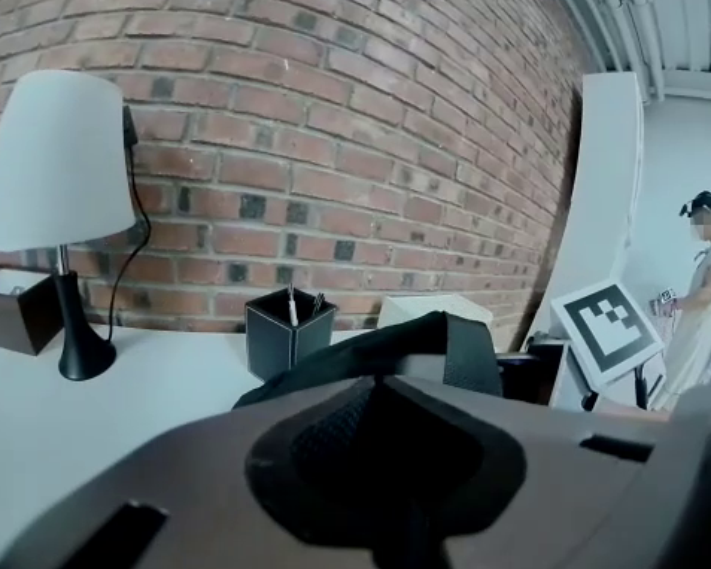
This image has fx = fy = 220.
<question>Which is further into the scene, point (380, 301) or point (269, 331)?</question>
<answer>point (380, 301)</answer>
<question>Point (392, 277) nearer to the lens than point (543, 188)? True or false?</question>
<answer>true</answer>
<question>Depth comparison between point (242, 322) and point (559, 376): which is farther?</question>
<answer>point (242, 322)</answer>
